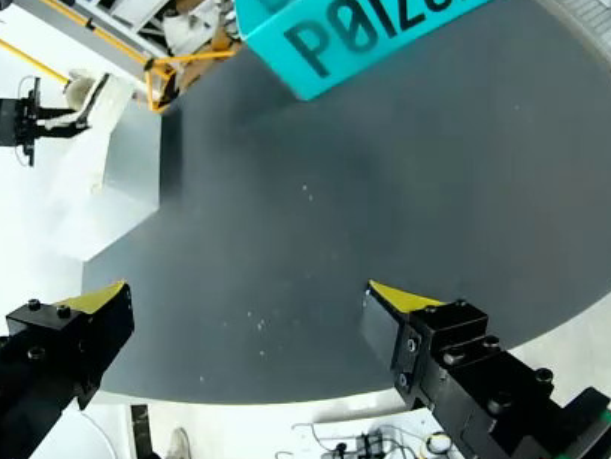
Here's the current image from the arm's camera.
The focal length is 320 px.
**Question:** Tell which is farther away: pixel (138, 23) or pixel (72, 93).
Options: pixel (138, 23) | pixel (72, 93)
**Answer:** pixel (138, 23)

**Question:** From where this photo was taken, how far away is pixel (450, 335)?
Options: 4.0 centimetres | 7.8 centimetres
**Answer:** 7.8 centimetres

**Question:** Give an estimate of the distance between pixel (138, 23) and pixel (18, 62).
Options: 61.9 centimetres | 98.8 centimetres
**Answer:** 98.8 centimetres

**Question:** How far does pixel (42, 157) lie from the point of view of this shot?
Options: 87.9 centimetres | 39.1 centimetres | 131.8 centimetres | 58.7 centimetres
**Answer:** 131.8 centimetres

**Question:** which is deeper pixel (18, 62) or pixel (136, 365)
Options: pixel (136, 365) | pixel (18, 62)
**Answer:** pixel (18, 62)

